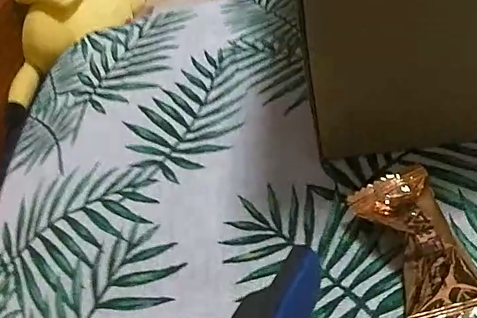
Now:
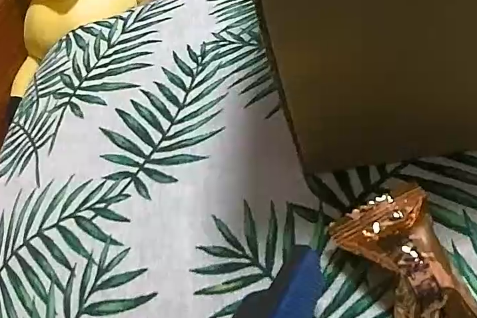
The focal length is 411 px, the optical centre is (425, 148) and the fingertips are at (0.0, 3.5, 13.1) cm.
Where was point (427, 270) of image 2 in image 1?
[432, 231]
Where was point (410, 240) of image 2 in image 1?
[417, 206]
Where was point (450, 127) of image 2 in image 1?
[448, 121]
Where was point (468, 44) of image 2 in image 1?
[465, 51]
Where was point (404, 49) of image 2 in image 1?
[414, 55]
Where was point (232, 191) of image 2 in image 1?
[256, 175]
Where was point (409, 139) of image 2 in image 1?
[413, 131]
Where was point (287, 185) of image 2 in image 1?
[306, 170]
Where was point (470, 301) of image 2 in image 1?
[467, 261]
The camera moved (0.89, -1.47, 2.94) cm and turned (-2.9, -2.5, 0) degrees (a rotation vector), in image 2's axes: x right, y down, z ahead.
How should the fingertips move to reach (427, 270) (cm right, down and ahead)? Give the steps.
In image 1: (432, 231)
Lens distortion: small
Without the rotation = (432, 231) rotated by (2.9, 2.5, 0) degrees = (450, 210)
Parallax in y = 210 - 270 = -60 px
Pixels from centre = 210 - 148 = 62 px
Depth = (focal length · move down - pixels from centre · move ahead) / parallax = (411 · (-1.47) - 62 · 2.94) / (-60) = (-604.17 - 182.28) / (-60) = -786.45 / (-60) = 13.1 cm
Right of the camera = (x - centre x) · depth / focal length = (427 - 425) · 13.1 / 411 = 0.1 cm
Down from the camera = (y - centre y) · depth / focal length = (270 - 148) · 13.1 / 411 = 3.9 cm
From the fingertips = (right, down, depth) - fingertips = (0.1, 3.9, 13.1) - (0.0, 3.5, 13.1) = (0.1, 0.4, 0.0) cm
Between the fingers? yes
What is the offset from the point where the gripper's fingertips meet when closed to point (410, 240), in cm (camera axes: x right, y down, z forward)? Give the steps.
In image 1: (417, 206)
Lens distortion: small
Without the rotation = (417, 206) rotated by (2.9, 2.5, 0) degrees = (435, 185)
Parallax in y = 185 - 240 = -55 px
Pixels from centre = 185 - 148 = 37 px
Depth = (focal length · move down - pixels from centre · move ahead) / parallax = (411 · (-1.47) - 37 · 2.94) / (-55) = (-604.17 - 108.78) / (-55) = -712.95 / (-55) = 13.0 cm
Right of the camera = (x - centre x) · depth / focal length = (410 - 425) · 13.0 / 411 = -0.5 cm
Down from the camera = (y - centre y) · depth / focal length = (240 - 148) · 13.0 / 411 = 2.9 cm
From the fingertips = (right, down, depth) - fingertips = (-0.5, 2.9, 13.0) - (0.0, 3.5, 13.1) = (-0.5, -0.6, -0.1) cm
Between the fingers? yes
